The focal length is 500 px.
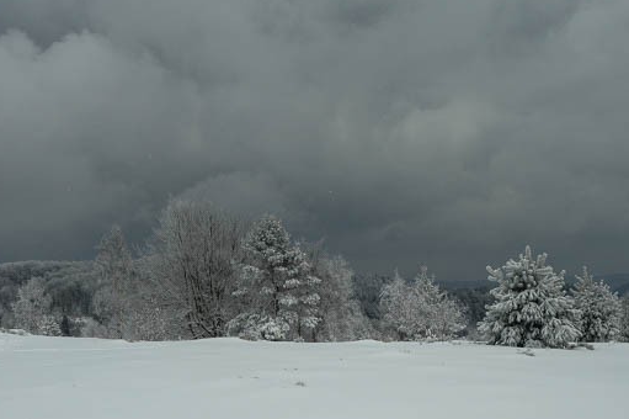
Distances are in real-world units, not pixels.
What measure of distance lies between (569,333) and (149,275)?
23.7m

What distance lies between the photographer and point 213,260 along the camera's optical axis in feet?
102

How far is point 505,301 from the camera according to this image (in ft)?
73.9

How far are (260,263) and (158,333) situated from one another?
9.58 meters

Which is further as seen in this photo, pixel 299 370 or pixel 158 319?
pixel 158 319

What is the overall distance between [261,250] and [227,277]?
303cm

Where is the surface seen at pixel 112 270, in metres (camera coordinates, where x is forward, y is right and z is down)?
(42.51, -17.45, 5.28)

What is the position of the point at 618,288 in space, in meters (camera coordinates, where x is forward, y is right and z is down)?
(52.28, 31.87, 8.36)

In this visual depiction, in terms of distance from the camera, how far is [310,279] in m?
32.2

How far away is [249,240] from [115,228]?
18.2 metres

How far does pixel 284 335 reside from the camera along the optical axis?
102 feet

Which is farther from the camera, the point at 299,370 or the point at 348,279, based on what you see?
the point at 348,279

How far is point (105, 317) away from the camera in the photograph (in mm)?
62986

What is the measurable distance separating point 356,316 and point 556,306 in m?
31.8

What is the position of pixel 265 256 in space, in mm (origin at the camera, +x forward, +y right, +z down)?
(30756, -3081, 2965)

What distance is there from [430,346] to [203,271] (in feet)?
55.1

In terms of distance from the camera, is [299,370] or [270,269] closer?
[299,370]

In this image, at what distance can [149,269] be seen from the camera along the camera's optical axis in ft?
101

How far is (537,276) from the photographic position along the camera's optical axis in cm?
2252

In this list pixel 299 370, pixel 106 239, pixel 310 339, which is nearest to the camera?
pixel 299 370

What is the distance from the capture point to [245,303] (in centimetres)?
3179

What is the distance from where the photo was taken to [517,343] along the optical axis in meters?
22.0

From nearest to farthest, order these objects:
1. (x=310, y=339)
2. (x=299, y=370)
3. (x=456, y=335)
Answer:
(x=299, y=370) → (x=310, y=339) → (x=456, y=335)
